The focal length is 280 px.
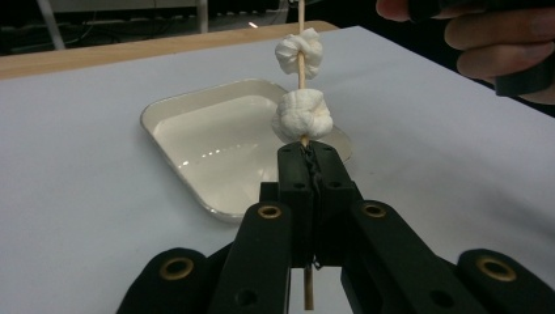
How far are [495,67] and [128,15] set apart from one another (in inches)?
76.69

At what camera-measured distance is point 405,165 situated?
27.9 cm

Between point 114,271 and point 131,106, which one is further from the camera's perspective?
point 131,106

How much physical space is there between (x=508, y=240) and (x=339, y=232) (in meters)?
0.237

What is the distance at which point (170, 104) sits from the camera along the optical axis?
0.267 metres

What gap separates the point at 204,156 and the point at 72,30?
1.767 metres

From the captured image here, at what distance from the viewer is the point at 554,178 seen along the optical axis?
305mm

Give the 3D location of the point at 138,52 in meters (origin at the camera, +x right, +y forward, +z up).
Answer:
(-0.194, 0.395, 0.146)

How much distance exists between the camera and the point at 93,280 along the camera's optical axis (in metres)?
0.159

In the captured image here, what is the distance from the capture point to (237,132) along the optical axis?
27.1 centimetres

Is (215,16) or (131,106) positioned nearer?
(131,106)

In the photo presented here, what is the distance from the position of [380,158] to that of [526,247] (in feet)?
0.441

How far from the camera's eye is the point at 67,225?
0.591ft

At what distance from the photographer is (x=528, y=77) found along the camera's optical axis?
142 millimetres

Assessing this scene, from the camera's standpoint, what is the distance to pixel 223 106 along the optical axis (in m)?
0.298

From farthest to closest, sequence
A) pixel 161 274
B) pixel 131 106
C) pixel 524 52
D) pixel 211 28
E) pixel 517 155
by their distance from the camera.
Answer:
pixel 211 28 > pixel 517 155 > pixel 131 106 > pixel 524 52 > pixel 161 274

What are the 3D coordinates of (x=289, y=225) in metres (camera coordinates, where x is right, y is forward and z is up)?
(0.003, 0.067, -0.016)
